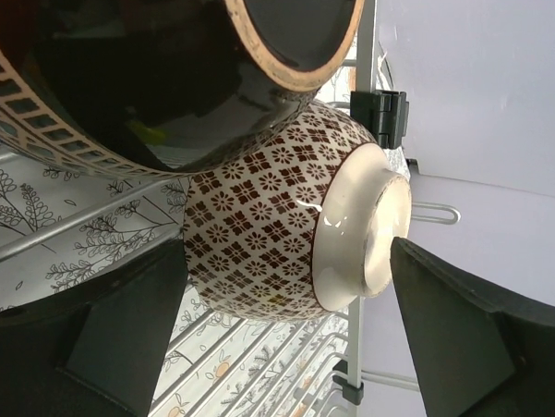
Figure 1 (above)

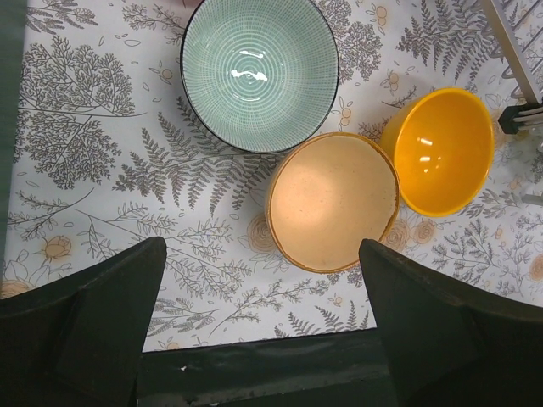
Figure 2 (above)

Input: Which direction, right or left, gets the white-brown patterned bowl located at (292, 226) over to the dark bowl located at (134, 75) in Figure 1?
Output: left
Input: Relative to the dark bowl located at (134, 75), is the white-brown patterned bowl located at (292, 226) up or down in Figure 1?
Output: down
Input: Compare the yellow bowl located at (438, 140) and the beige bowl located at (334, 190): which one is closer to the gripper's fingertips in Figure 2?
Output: the beige bowl
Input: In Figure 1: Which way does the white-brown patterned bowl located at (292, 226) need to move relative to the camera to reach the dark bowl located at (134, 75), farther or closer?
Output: closer
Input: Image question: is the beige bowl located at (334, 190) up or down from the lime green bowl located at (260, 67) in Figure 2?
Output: down
